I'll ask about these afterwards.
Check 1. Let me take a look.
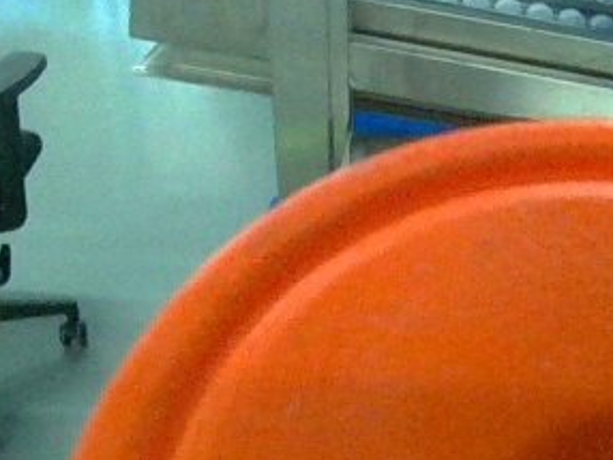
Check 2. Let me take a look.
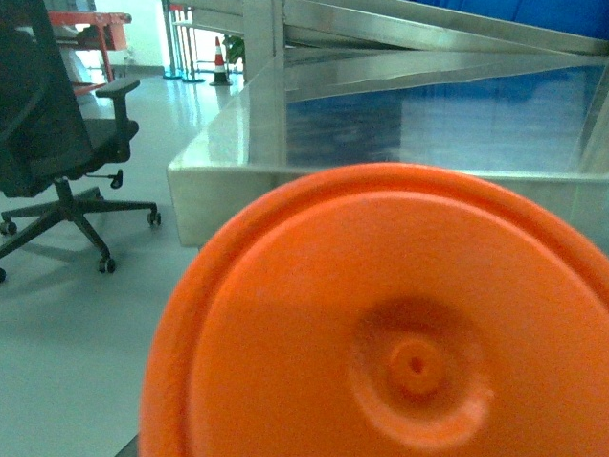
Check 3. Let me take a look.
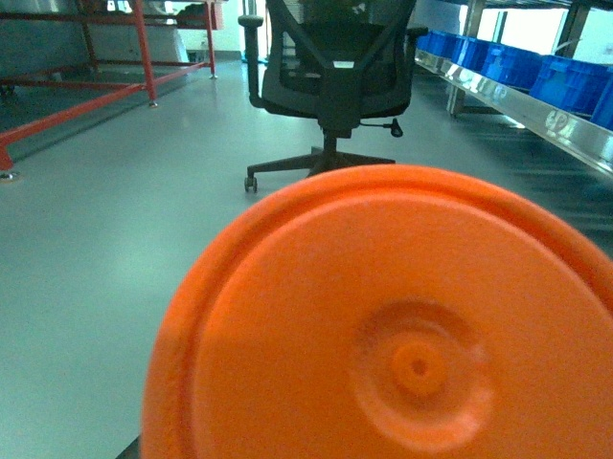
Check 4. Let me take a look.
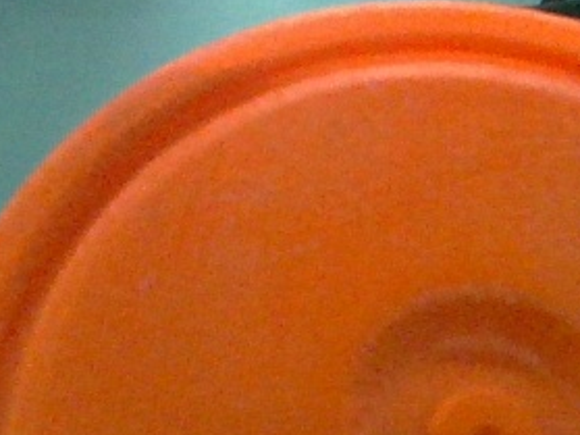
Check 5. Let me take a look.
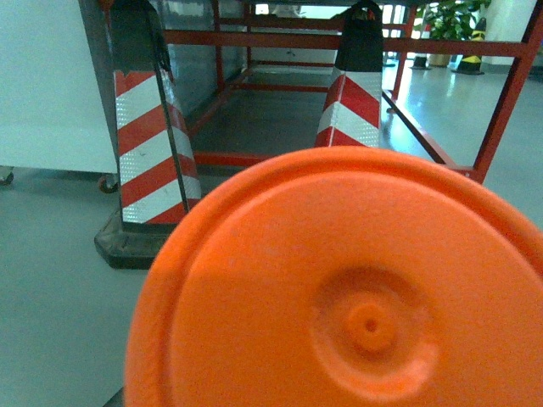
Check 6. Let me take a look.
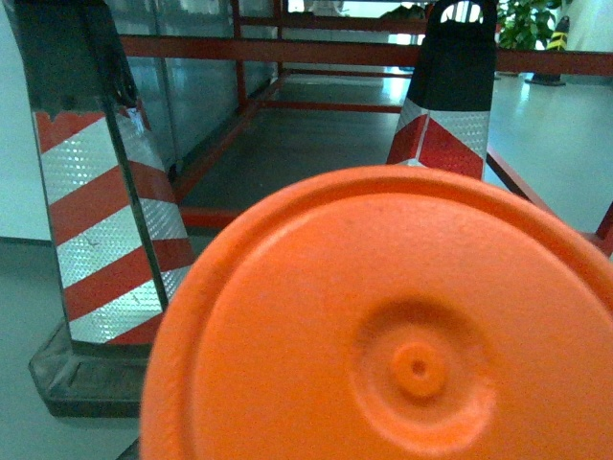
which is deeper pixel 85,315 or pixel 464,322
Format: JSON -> {"answer": "pixel 85,315"}
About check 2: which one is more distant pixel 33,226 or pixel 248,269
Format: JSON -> {"answer": "pixel 33,226"}
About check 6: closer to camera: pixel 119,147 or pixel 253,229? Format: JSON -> {"answer": "pixel 253,229"}
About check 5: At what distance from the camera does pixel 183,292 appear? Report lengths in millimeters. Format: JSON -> {"answer_mm": 75}
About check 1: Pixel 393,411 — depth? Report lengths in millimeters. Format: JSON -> {"answer_mm": 74}
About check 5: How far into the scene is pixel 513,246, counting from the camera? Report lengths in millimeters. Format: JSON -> {"answer_mm": 73}
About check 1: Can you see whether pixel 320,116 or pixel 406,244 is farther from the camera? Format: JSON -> {"answer": "pixel 320,116"}
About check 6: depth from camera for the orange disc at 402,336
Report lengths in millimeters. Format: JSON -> {"answer_mm": 68}
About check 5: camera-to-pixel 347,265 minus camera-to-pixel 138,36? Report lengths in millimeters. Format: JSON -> {"answer_mm": -698}
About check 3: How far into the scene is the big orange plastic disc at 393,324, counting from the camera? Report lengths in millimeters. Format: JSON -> {"answer_mm": 78}
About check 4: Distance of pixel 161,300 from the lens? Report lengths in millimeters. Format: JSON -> {"answer_mm": 72}
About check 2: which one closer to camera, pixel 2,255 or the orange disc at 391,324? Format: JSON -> {"answer": "orange disc at 391,324"}
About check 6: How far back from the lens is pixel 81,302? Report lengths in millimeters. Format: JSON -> {"answer_mm": 642}
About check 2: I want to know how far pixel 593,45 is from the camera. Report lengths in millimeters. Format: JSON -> {"answer_mm": 676}
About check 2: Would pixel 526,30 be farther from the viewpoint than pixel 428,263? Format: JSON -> {"answer": true}
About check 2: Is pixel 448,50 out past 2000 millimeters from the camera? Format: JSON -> {"answer": false}
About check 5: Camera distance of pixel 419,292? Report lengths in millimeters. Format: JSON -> {"answer_mm": 73}
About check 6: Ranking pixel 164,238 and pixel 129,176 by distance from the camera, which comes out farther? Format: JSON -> {"answer": "pixel 164,238"}
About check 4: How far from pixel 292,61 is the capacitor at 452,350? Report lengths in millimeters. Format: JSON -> {"answer_mm": 29}
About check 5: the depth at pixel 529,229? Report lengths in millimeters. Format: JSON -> {"answer_mm": 74}
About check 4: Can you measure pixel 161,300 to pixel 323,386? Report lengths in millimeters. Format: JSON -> {"answer_mm": 16}
